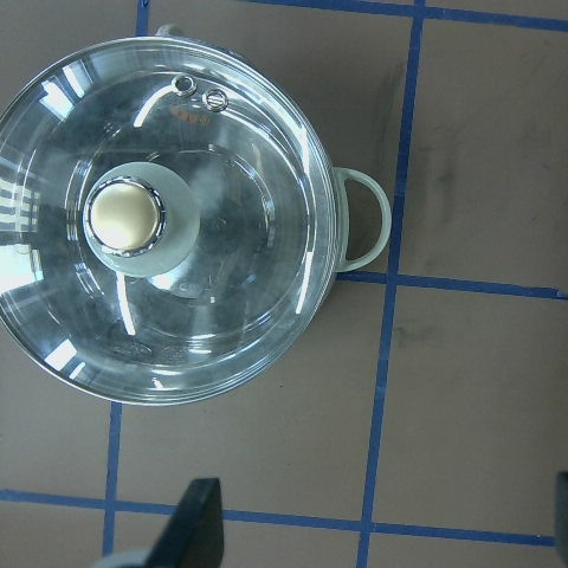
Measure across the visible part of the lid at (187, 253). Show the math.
Real size ≈ 24.0 cm
Edge pixels: (19, 92), (287, 349)
Apparent size = √((287 − 19)² + (349 − 92)²) = 371 px
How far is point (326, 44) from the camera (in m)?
0.484
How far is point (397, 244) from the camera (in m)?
0.500
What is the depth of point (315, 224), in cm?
37.8
